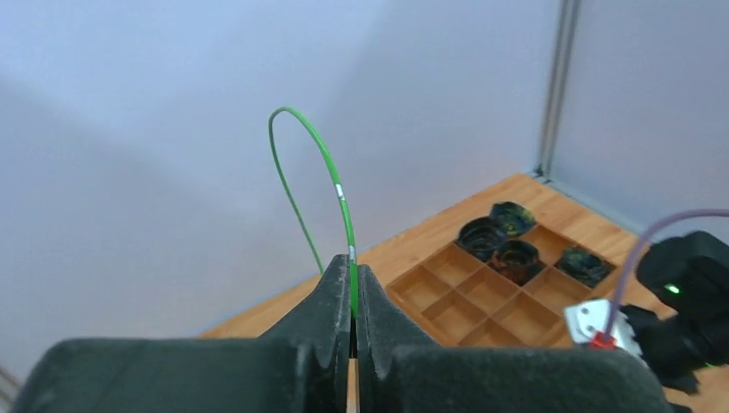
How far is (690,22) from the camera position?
29.67 inches

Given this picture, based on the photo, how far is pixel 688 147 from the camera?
2.724 ft

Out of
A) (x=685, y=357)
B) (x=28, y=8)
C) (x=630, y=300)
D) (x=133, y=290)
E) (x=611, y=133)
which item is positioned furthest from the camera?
(x=611, y=133)

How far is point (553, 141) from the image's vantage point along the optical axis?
3.582 feet

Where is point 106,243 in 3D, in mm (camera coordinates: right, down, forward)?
(-394, 56, 659)

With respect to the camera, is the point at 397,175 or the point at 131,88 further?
the point at 397,175

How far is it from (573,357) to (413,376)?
0.041ft

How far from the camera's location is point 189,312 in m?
0.802

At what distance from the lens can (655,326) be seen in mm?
462

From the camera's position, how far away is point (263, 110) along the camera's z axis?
68.9 centimetres

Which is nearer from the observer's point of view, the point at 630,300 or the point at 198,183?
the point at 198,183

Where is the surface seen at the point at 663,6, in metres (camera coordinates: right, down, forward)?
(0.523, -0.350, 0.777)

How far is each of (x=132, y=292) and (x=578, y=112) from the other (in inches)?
38.75

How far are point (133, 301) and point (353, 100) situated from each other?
20.01 inches

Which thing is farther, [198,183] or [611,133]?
[611,133]

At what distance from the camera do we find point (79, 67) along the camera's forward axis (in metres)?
0.532

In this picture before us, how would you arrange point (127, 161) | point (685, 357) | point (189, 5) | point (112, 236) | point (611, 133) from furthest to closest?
point (611, 133) → point (112, 236) → point (127, 161) → point (189, 5) → point (685, 357)

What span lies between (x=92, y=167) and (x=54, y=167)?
1.72 inches

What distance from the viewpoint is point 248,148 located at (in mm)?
707

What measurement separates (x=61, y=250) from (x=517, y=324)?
73.9cm

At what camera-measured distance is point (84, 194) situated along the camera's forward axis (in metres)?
0.607

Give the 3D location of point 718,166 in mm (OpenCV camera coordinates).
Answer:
(638, -72, 799)

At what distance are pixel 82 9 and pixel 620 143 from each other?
984mm
